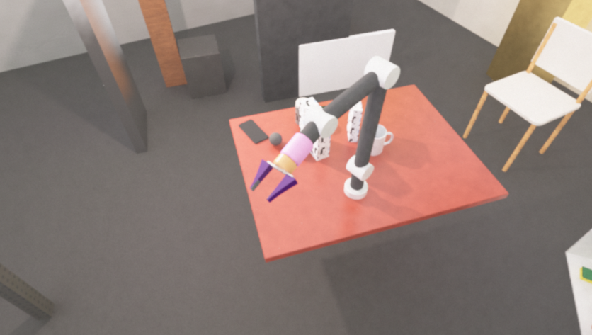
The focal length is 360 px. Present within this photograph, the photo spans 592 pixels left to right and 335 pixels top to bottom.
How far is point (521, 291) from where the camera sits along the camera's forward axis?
1.940 m

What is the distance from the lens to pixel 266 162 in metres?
0.946

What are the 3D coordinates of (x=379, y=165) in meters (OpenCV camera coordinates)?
(0.340, -0.009, 1.443)

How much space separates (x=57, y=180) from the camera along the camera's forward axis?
8.092ft

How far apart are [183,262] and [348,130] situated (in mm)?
1243

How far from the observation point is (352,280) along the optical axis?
78.07 inches

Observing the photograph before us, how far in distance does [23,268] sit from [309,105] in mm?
1918

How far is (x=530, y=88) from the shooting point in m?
2.391

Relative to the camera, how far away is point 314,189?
1362mm

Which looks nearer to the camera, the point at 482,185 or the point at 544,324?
the point at 482,185

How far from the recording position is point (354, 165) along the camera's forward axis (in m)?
1.235

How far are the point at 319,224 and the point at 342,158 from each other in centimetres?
33.8

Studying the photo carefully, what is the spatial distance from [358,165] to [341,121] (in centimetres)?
45.2

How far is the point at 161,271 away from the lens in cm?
202.3

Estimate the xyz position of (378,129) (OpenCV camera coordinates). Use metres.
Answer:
(0.341, -0.158, 1.475)

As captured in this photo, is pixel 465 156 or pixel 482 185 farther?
pixel 465 156
